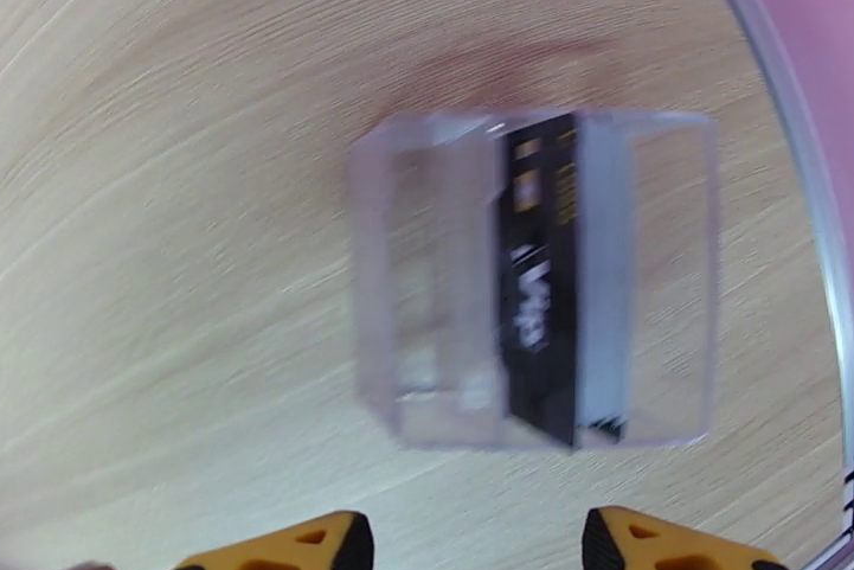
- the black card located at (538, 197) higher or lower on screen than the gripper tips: higher
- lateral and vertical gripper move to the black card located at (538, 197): right by 0.02m, then up by 0.04m
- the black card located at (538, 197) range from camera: 0.14m
